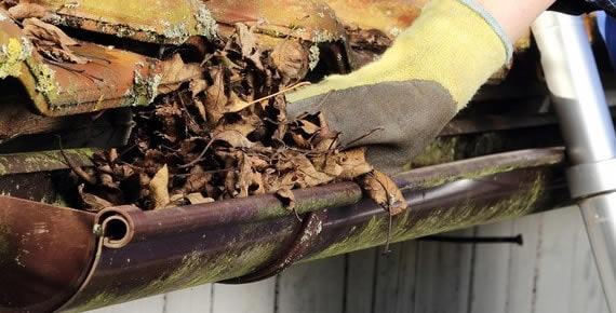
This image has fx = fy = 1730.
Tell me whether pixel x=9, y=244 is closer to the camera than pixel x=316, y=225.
yes

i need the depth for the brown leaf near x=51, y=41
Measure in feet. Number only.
6.7

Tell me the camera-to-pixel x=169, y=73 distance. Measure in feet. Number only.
7.2

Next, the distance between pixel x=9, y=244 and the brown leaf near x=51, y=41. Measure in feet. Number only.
0.8

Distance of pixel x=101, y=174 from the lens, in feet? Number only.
7.0

